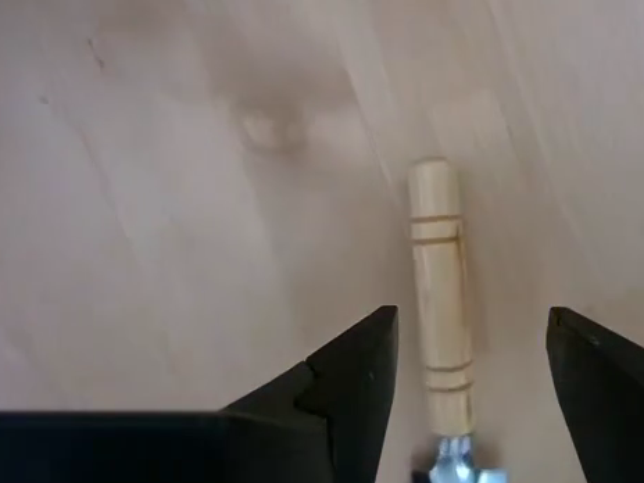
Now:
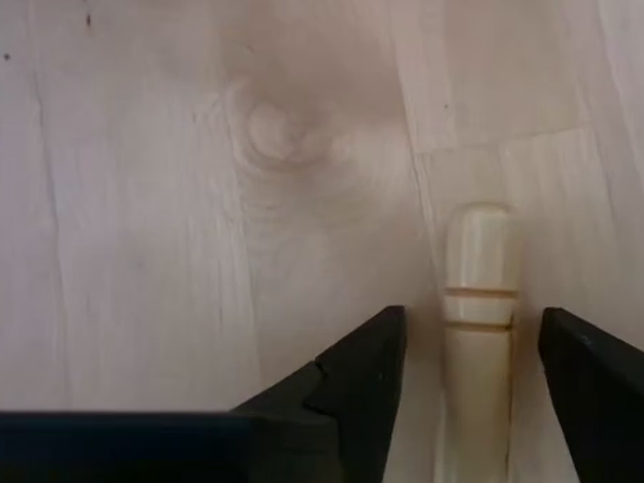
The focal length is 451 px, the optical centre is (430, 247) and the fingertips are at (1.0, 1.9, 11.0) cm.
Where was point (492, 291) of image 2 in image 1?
[443, 216]
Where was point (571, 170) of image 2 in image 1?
[482, 124]
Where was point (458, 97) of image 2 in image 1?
[392, 81]
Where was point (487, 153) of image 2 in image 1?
[420, 118]
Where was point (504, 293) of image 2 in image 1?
[451, 216]
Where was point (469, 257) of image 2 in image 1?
[424, 197]
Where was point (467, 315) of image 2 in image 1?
[426, 234]
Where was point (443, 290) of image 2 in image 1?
[408, 221]
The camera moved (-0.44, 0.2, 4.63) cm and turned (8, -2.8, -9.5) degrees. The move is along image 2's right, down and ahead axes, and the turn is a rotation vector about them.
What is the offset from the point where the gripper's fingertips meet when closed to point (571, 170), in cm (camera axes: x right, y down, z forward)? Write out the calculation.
Same point in image 1: (482, 124)
Lens distortion: small
Corrected for the turn = (482, 124) rotated by (-8, 2.8, 9.5) degrees = (517, 200)
Shift in x = 517 - 571 = -54 px
Pixels from centre = 517 - 430 = 87 px
Depth = (focal length · move right - pixels from centre · move ahead) / shift = (451 · (-0.44) - 87 · 4.63) / (-54) = (-198.44 - 402.81) / (-54) = -601.25 / (-54) = 11.1 cm
Right of the camera = (x - centre x) · depth / focal length = (571 - 430) · 11.1 / 451 = 3.5 cm
Down from the camera = (y - centre y) · depth / focal length = (170 - 247) · 11.1 / 451 = -1.9 cm
From the fingertips = (right, down, depth) - fingertips = (3.5, -1.9, 11.1) - (1.0, 1.9, 11.0) = (2.5, -3.8, 0.1) cm
Between the fingers? no
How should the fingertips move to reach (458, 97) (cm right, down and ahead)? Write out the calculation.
Same point in image 1: (392, 81)
Lens distortion: small
Corrected for the turn = (392, 81) rotated by (-8, 2.8, 9.5) degrees = (437, 147)
Shift in y = 147 - 97 = 50 px
Pixels from centre = 147 - 247 = -100 px
Depth = (focal length · move down - pixels from centre · move ahead) / shift = (451 · 0.2 - (-100) · 4.63) / 50 = (90.2 - (-463)) / 50 = 553.2 / 50 = 11.1 cm
Right of the camera = (x - centre x) · depth / focal length = (458 - 430) · 11.1 / 451 = 0.7 cm
Down from the camera = (y - centre y) · depth / focal length = (97 - 247) · 11.1 / 451 = -3.7 cm
From the fingertips = (right, down, depth) - fingertips = (0.7, -3.7, 11.1) - (1.0, 1.9, 11.0) = (-0.3, -5.6, 0.1) cm
Between the fingers? no
